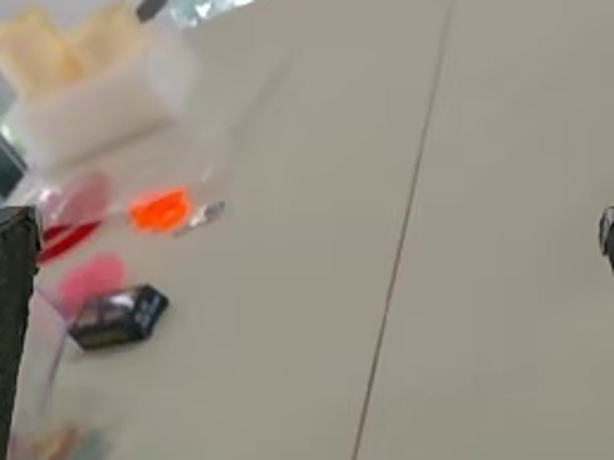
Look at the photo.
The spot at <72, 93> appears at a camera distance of 64.7 centimetres.
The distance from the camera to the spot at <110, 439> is 40.1 centimetres.
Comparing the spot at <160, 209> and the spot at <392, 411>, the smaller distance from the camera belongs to the spot at <392, 411>.
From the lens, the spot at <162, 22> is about 67.4 centimetres away.
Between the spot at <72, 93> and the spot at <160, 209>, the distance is 15.4 centimetres.
